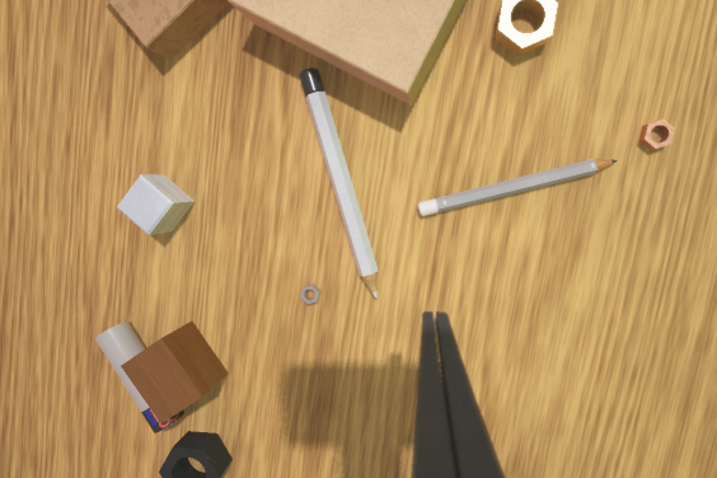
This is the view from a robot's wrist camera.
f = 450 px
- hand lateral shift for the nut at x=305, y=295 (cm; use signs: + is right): -6.2
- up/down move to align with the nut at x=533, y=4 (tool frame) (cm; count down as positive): -8.5
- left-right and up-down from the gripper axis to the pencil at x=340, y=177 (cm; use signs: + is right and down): -4.1, -0.2
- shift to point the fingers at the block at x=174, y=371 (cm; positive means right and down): -12.8, +9.2
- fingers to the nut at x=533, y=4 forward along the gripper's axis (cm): 14.4
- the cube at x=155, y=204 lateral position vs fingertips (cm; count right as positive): -13.7
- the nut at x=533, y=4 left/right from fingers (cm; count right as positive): +5.5
